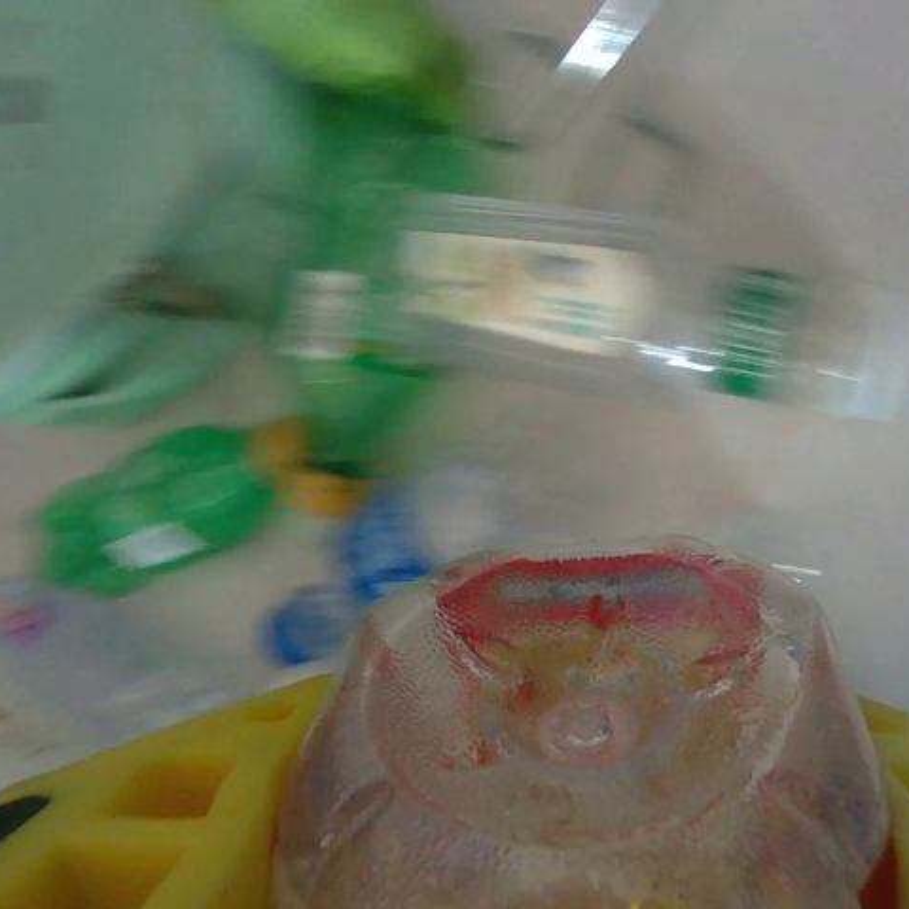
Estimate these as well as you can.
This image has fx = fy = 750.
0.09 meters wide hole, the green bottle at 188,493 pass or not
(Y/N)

Y

